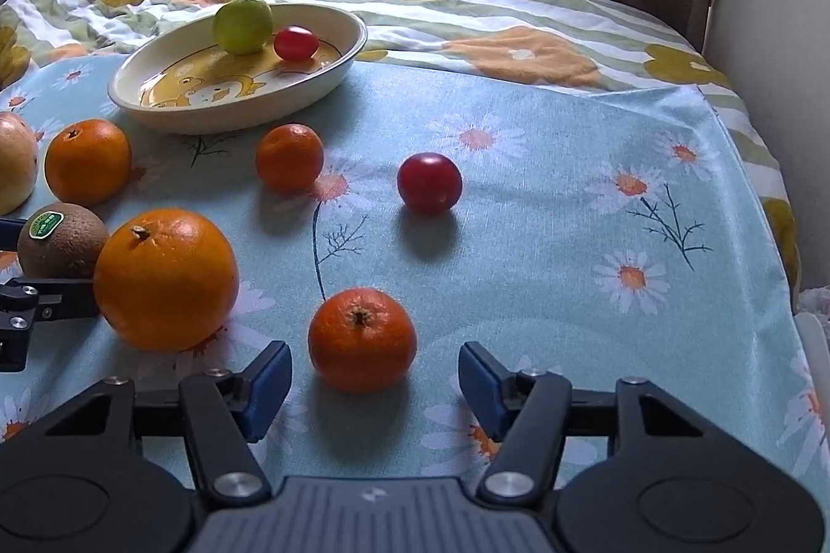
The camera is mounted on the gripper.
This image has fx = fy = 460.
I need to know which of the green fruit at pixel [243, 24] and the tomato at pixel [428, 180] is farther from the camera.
The green fruit

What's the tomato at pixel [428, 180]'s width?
3.2 cm

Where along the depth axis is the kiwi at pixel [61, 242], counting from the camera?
17.9 cm

